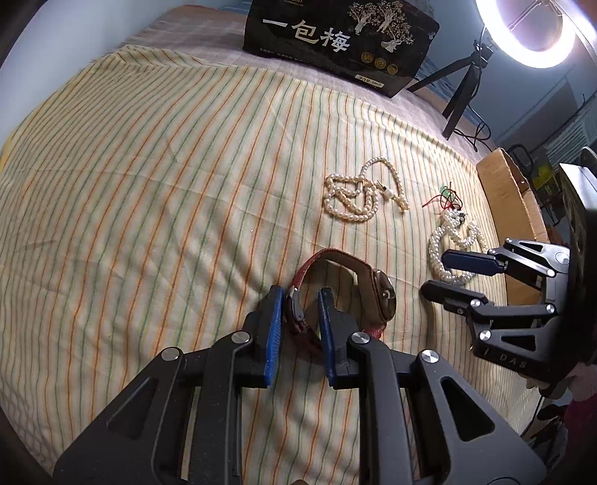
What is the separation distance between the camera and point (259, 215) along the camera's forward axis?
0.131m

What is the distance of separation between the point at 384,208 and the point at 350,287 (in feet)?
0.246

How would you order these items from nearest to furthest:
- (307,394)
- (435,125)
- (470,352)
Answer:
1. (307,394)
2. (470,352)
3. (435,125)

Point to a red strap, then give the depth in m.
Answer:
(298,317), 0.106 m

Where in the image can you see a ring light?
(533, 29)

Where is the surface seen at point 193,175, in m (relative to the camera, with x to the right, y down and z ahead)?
(-0.063, -0.036, 0.125)

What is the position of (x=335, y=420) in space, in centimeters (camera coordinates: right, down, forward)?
(2.1, 10.7, 10.0)

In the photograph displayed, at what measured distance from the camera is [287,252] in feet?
0.424

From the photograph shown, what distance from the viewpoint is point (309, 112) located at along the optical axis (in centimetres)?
18.6

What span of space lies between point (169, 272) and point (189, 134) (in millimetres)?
94

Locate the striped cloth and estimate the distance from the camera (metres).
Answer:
(168, 186), 0.117 metres

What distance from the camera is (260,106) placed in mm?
169

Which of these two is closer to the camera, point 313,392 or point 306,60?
point 313,392

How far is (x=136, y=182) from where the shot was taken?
0.110 meters

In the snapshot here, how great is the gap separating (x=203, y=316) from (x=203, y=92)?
172mm

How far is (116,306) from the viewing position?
0.085 meters

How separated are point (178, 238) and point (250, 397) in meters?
0.090

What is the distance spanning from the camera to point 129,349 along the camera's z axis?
0.080 m

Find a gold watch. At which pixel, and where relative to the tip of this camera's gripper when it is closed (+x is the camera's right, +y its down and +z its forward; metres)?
(384, 294), offset (0.046, -0.003, -0.015)

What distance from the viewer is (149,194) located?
0.365 ft
